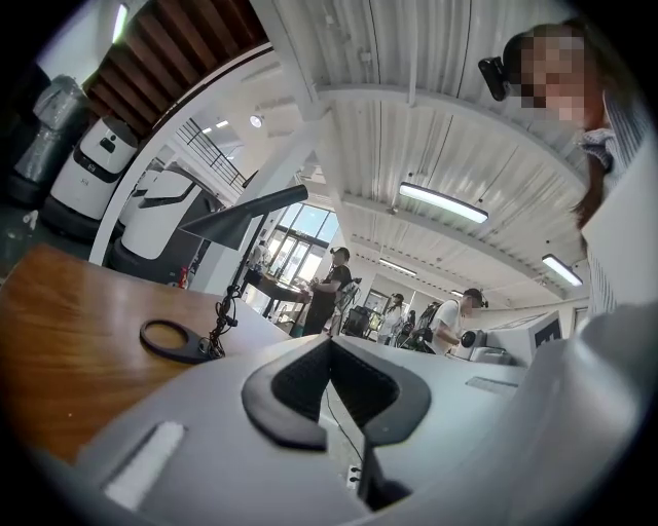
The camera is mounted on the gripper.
- How far does the surface at (337, 124) lie from the point of view of this shot? A rough figure will do.
- 1.6 metres
- How far back from the lens is the surface at (276, 322)? A rough figure will do.
- 2.1 metres
- What's the depth of the surface at (405, 200) in this frame? A rough figure will do.
- 2.4 metres
- Please tell me the depth of the surface at (372, 195) as seen from the camera. A rough figure will do.
- 2.7 metres
